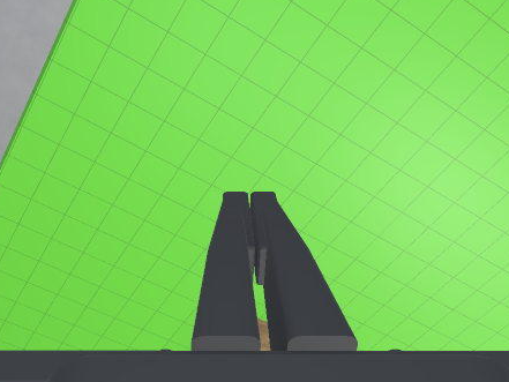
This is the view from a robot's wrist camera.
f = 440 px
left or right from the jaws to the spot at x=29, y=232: left
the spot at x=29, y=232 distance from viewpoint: 25.2 cm
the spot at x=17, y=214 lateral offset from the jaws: left: 11.9 cm
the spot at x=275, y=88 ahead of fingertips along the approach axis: 10.1 cm
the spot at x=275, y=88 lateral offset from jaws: right: 2.1 cm
